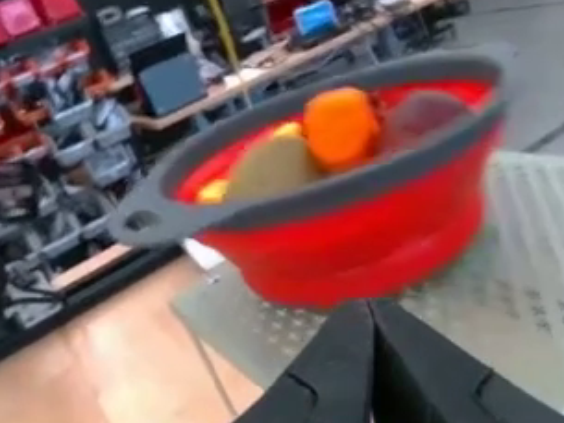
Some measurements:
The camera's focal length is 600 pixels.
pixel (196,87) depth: 2.51 m
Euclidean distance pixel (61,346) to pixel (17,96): 1.82 m
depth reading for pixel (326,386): 0.07 m
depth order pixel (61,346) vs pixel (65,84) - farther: Pixel (65,84)
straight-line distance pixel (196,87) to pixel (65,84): 0.51 m
